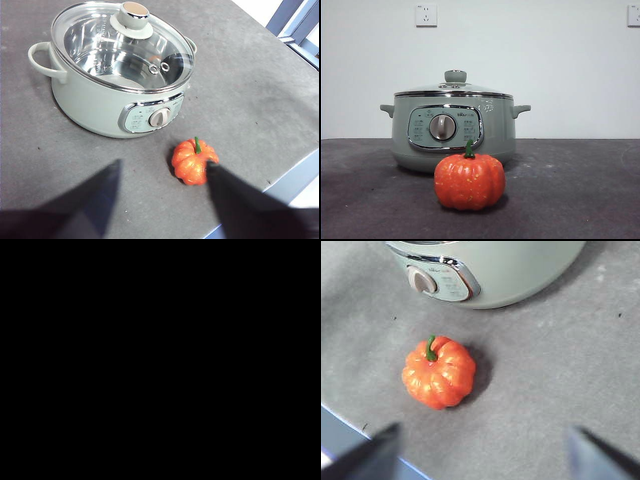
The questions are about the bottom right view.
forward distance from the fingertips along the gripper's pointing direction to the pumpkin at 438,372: 237 mm
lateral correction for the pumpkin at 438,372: left
